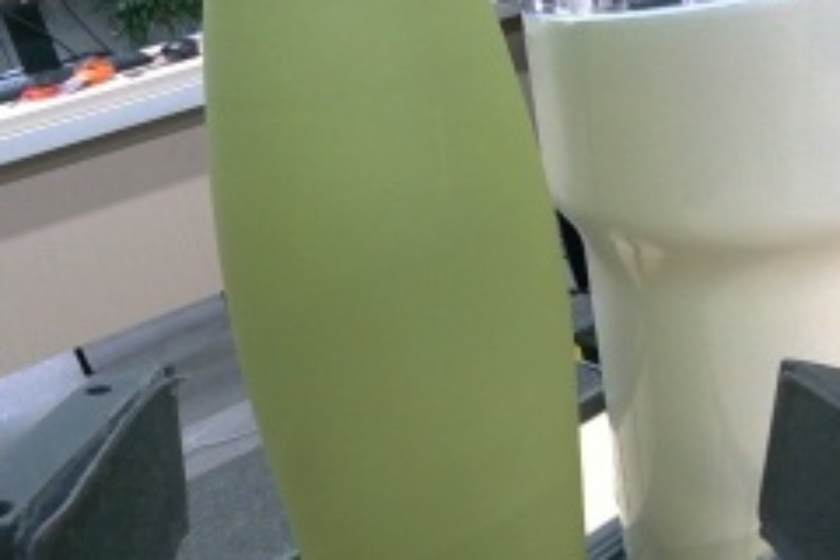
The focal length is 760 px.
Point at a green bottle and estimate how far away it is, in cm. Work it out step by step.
Position in the image: (397, 365)
Edges: (244, 360), (567, 316)
Span in the image = √((567 - 244)² + (360 - 316)²) = 326 px
Actual span ≈ 5.8 cm
Depth = focal length × actual span / span in the image = 760 × 5.8 / 326 = 13.5 cm
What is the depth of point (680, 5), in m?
0.148
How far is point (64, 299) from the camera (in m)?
1.367
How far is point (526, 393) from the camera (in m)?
0.135
